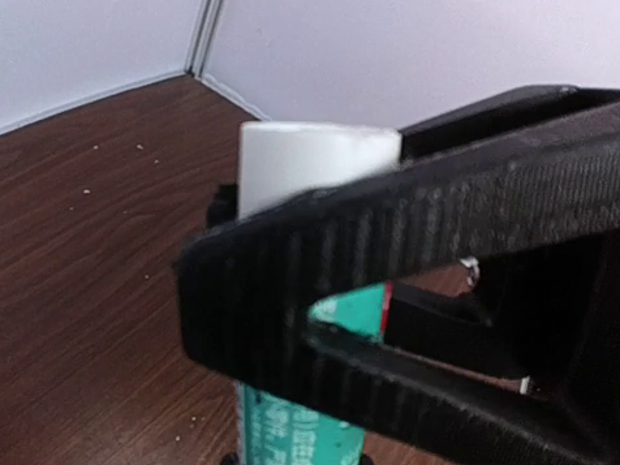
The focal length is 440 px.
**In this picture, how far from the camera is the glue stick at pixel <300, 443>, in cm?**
Roughly 6.0 cm.

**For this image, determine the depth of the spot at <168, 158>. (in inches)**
The camera is 21.7 in from the spot at <168, 158>.

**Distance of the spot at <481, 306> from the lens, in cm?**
It's about 9.1 cm away.

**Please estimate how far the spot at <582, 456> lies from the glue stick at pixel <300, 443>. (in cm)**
Just about 4.2 cm.

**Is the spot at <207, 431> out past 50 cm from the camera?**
No.

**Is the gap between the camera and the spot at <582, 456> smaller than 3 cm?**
No.

